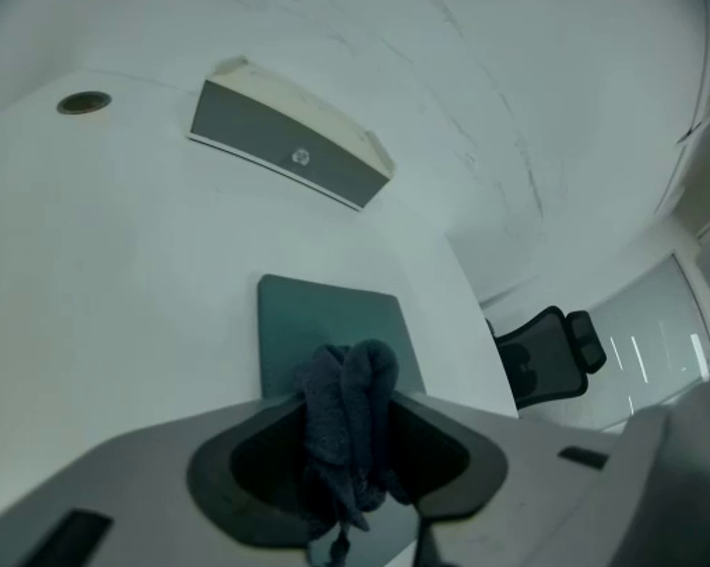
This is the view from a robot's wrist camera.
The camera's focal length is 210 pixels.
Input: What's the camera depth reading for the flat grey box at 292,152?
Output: 19.3 cm
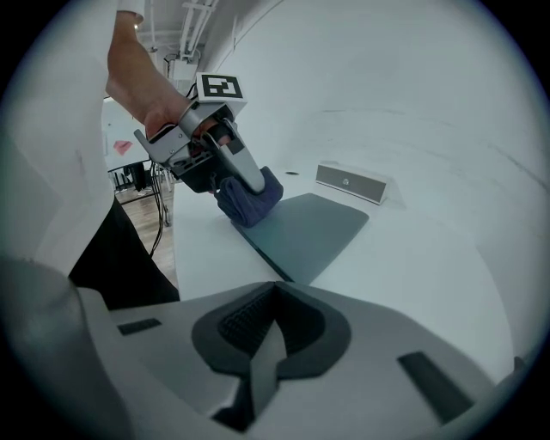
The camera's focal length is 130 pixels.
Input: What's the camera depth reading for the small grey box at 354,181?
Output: 34.1 cm
